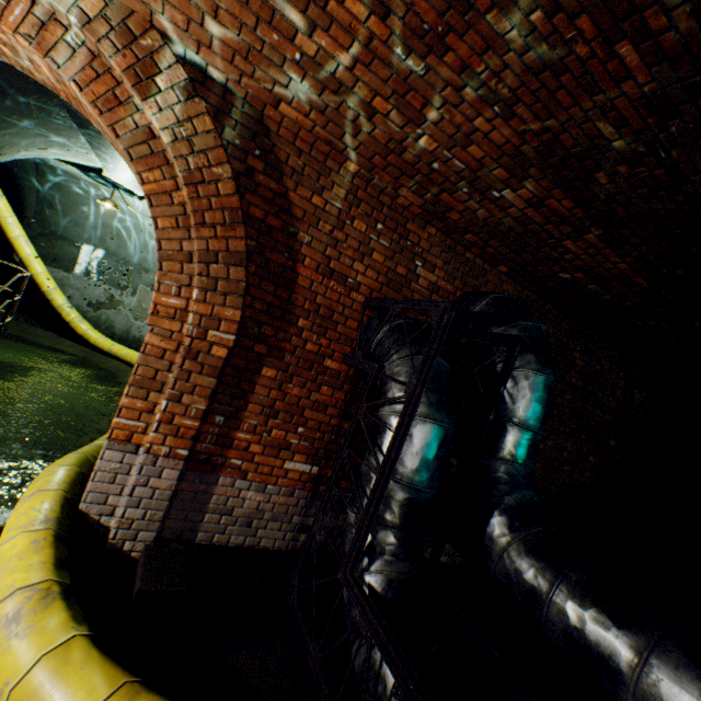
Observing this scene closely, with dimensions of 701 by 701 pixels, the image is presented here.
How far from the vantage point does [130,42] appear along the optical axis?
2412mm

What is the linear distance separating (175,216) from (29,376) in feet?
25.7

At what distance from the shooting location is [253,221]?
3041mm

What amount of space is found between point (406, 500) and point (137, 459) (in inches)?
89.7

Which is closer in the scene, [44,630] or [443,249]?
[44,630]

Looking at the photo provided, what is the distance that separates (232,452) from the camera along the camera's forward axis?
3.27 m

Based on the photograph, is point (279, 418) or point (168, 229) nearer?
point (168, 229)

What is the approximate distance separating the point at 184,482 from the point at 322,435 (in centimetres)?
133

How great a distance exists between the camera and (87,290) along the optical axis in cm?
1066

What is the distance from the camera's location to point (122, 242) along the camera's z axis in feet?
34.2

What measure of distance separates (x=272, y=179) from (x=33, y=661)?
11.2 ft

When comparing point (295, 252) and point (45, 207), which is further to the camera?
point (45, 207)

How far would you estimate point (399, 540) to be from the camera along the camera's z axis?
99.6 inches

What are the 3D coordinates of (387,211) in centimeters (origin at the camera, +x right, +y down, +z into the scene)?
(37, -141, 356)

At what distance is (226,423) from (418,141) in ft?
9.52

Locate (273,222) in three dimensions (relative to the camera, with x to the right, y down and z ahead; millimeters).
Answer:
(-685, -1133, 3111)

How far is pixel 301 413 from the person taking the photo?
3.50m

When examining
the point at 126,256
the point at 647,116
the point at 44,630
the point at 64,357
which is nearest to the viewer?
the point at 44,630

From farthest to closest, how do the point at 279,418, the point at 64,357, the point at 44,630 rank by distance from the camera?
the point at 64,357 → the point at 279,418 → the point at 44,630

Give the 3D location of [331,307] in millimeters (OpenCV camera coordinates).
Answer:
(-189, -427, 3463)

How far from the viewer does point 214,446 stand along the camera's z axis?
319cm

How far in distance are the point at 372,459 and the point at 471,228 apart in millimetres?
2562

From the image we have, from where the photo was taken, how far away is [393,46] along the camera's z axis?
84.9 inches
